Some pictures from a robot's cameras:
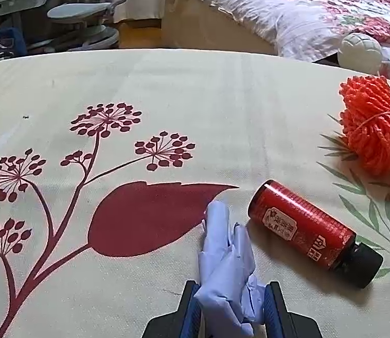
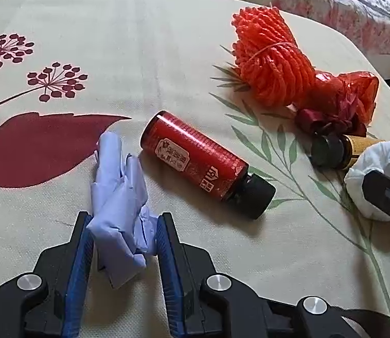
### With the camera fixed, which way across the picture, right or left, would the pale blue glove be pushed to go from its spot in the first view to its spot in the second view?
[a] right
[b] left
[b] left

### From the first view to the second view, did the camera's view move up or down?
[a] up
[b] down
[b] down

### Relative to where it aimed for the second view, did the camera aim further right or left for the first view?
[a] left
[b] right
[a] left

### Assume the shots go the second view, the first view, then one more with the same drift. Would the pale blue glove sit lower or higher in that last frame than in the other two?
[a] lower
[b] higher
[a] lower

